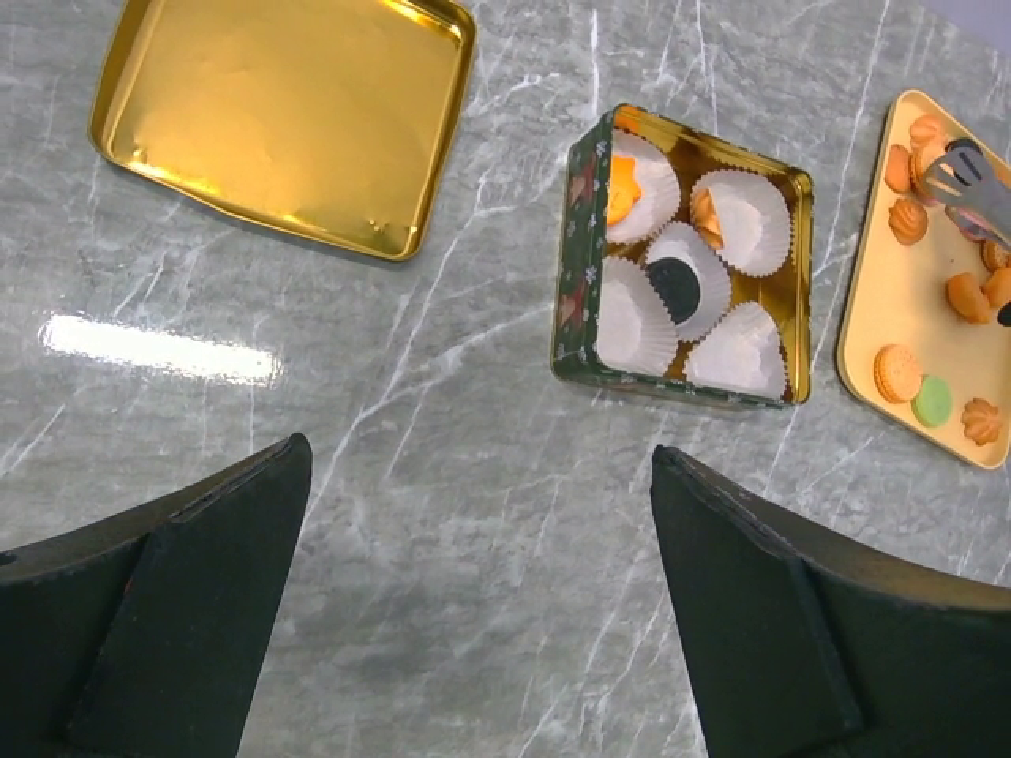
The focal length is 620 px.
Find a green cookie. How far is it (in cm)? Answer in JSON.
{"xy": [932, 406], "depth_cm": 52.6}
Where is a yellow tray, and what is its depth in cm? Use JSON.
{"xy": [300, 117], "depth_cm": 35.2}
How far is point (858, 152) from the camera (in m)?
0.541
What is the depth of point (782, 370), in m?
0.431
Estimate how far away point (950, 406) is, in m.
0.535
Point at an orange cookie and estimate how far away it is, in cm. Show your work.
Pixel: (896, 367)
Opposite edges: (898, 345), (898, 403)
Size in the image = 403 - 345 = 58 px
Real size ≈ 4.9 cm
Depth = focal length × real size / size in the image = 620 × 4.9 / 58 = 52.4 cm
